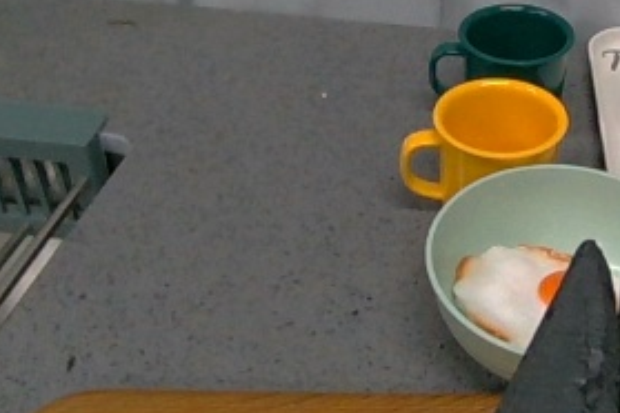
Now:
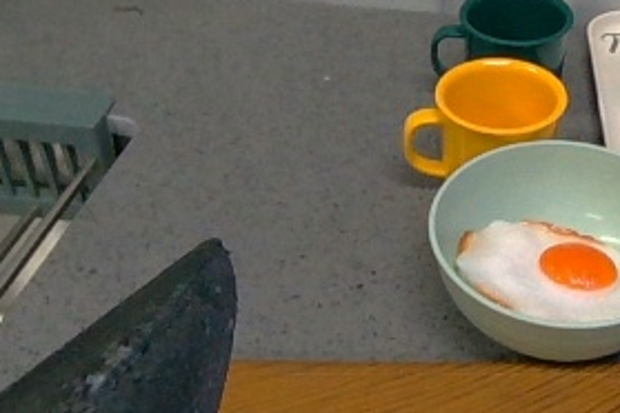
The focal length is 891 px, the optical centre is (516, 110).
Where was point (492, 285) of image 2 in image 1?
[489, 314]
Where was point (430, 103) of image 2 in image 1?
[428, 124]
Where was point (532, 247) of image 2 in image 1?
[531, 274]
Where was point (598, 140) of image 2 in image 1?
[599, 161]
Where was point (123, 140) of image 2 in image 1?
[116, 159]
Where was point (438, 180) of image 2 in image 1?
[436, 204]
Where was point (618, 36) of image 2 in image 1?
out of view
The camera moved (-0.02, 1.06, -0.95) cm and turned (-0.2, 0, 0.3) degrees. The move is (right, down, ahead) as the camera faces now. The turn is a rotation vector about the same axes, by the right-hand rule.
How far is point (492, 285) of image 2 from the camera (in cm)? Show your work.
Same point in image 1: (489, 314)
Lens distortion: small
Corrected for the turn = (489, 314) rotated by (0.2, 0, -0.3) degrees = (490, 311)
Disparity in y = 311 − 285 = 26 px
Pixels from centre = 311 − 110 = 201 px
Depth = (focal length × move down − pixels from centre × move ahead) ÷ disparity = (891 × 1.06 − 201 × (-0.95)) ÷ 26 = (944.46 − (-190.95)) ÷ 26 = 1135.41 ÷ 26 = 43.7 cm
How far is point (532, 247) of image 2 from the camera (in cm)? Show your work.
Same point in image 1: (531, 274)
Lens distortion: small
Corrected for the turn = (531, 274) rotated by (0.2, 0, -0.3) degrees = (532, 271)
Disparity in y = 271 − 247 = 24 px
Pixels from centre = 271 − 110 = 161 px
Depth = (focal length × move down − pixels from centre × move ahead) ÷ disparity = (891 × 1.06 − 161 × (-0.95)) ÷ 24 = (944.46 − (-152.95)) ÷ 24 = 1097.41 ÷ 24 = 45.7 cm
